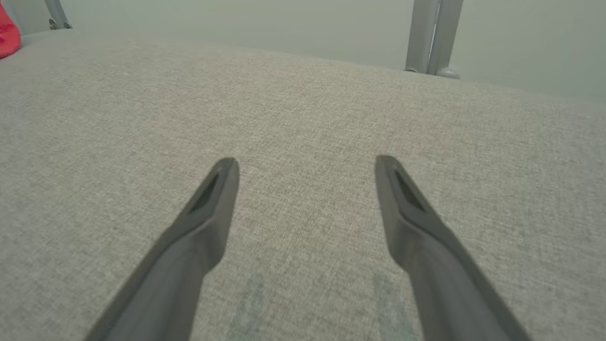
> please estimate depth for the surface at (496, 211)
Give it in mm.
~157 millimetres
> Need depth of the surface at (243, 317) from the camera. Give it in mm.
~126 millimetres
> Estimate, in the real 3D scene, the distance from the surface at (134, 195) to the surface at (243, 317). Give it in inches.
~3.5 inches
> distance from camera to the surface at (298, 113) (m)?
~0.229 metres
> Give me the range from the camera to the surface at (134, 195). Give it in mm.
~174 millimetres
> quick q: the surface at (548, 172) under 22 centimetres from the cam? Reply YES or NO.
YES
